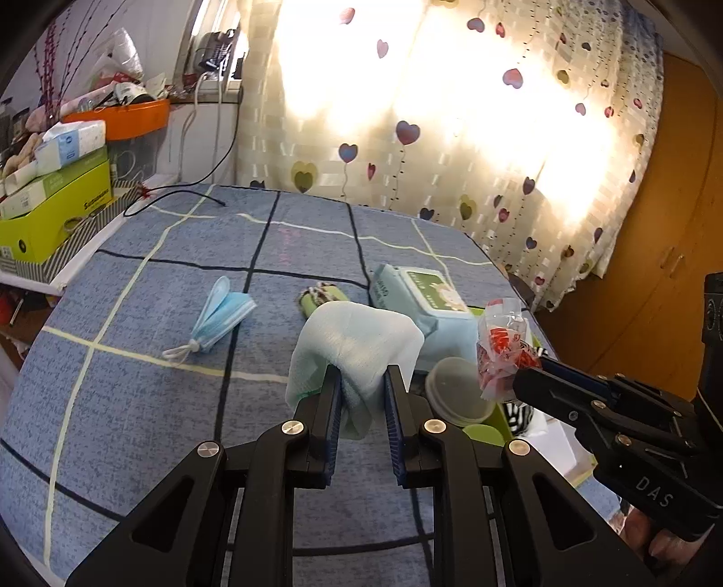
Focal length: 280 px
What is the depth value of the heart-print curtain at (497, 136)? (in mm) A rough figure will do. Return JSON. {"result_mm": 598}
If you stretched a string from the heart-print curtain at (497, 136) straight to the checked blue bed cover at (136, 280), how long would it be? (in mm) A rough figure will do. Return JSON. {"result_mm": 862}
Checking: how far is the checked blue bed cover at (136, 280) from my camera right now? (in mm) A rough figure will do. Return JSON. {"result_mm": 272}
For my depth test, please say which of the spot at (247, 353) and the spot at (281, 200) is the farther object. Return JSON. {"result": "spot at (281, 200)"}
